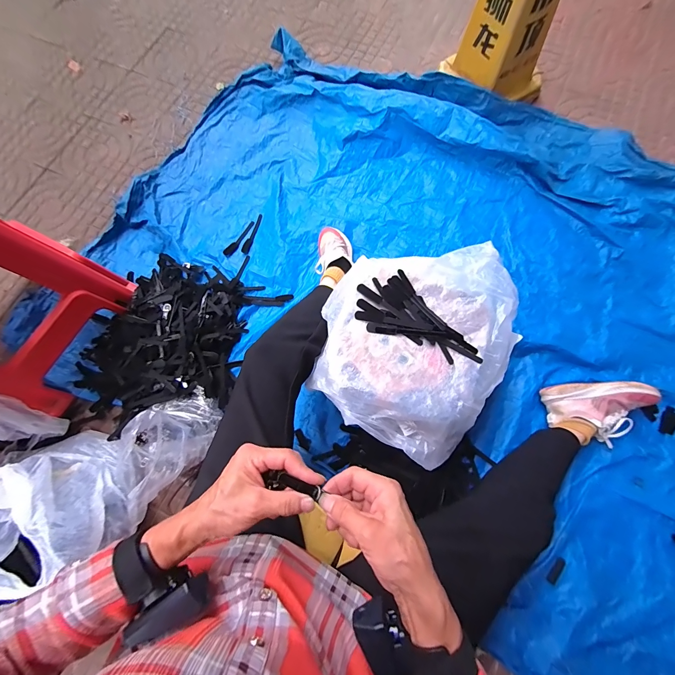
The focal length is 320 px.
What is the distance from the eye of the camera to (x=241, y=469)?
29.9cm

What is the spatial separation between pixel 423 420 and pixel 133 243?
101.2cm

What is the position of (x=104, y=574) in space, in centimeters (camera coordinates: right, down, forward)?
(-19.8, 20.2, 27.3)

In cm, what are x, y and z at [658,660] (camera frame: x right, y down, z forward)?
(66.5, 66.8, 66.4)

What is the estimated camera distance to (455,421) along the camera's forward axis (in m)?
0.56

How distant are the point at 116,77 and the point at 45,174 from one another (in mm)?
503

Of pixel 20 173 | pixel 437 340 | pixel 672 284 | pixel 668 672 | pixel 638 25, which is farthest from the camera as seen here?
pixel 638 25

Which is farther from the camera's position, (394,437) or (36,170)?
(36,170)

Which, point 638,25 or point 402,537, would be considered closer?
point 402,537

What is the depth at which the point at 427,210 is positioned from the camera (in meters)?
0.99

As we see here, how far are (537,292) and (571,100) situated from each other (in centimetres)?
79.8

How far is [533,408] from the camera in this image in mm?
797

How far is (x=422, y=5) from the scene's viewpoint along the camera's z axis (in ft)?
4.39

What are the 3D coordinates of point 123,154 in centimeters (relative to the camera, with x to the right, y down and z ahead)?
(-76.3, -65.0, 114.0)

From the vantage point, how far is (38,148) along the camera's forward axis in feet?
3.80

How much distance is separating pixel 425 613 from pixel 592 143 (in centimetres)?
136.4

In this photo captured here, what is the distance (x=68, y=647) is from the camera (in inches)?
10.37

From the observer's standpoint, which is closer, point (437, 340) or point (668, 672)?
point (437, 340)

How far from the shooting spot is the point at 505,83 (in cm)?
104.5

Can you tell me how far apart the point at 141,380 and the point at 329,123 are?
3.261 feet

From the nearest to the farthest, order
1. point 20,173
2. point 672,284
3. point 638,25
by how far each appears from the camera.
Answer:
point 672,284
point 20,173
point 638,25

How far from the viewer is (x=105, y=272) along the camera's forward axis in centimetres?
87.8

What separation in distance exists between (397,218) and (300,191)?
0.32 m
